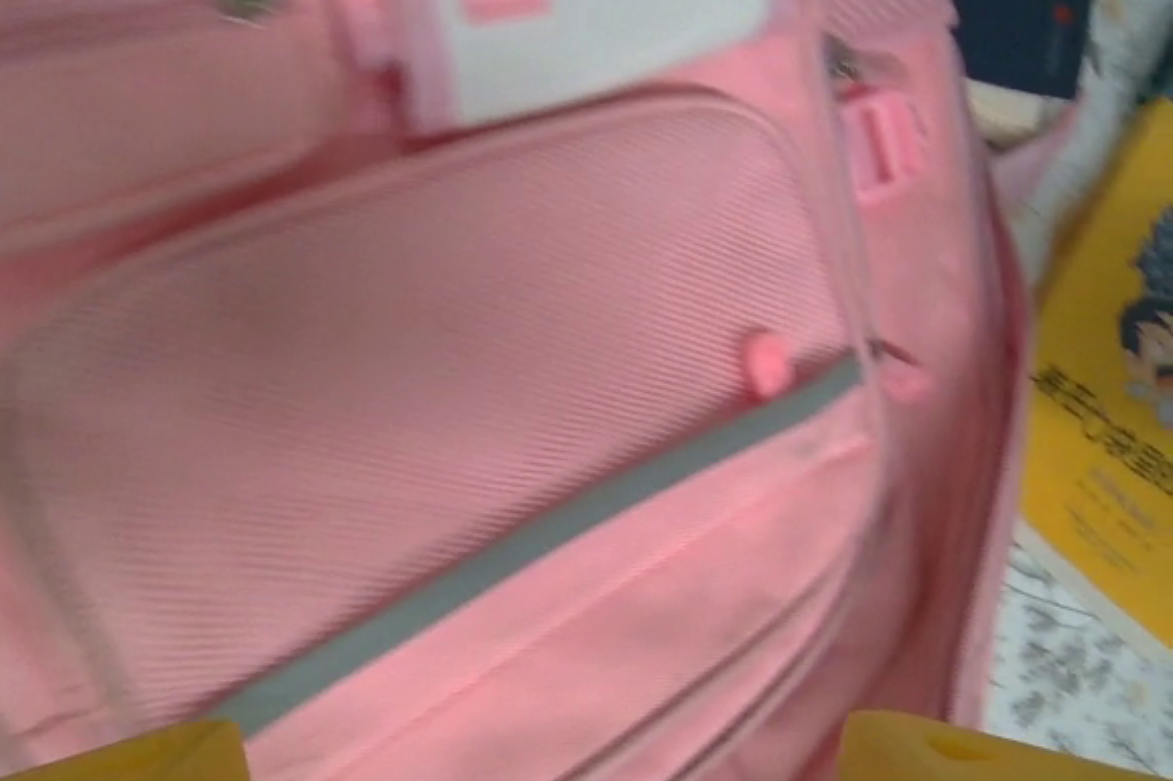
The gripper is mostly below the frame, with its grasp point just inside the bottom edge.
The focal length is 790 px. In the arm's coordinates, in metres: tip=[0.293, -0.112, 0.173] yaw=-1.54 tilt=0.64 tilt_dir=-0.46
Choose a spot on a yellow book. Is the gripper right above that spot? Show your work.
Yellow book: at (1098, 477)
Spot straight below the gripper: (412, 657)
Offset right in the image ≈ 0.293 m
Offset up in the image ≈ 0.049 m
Image right, in the arm's axes = (cos(yaw), sin(yaw)) = (cos(-1.54), sin(-1.54)) = (0.031, -1.000)
Image up, in the arm's axes = (-sin(yaw), cos(yaw)) = (1.000, 0.031)
Move = offset right × image right + offset up × image up = 0.293 × (0.031, -1.000) + 0.049 × (1.000, 0.031) = (0.058, -0.291) m
New position = tip + move = (0.293, -0.112) + (0.058, -0.291) = (0.351, -0.403) m
Distance to move = √(0.058² + (-0.291)²) = 0.297 m
Lined up (within 0.02 m)? 0.297 ≥ 0.02, so no
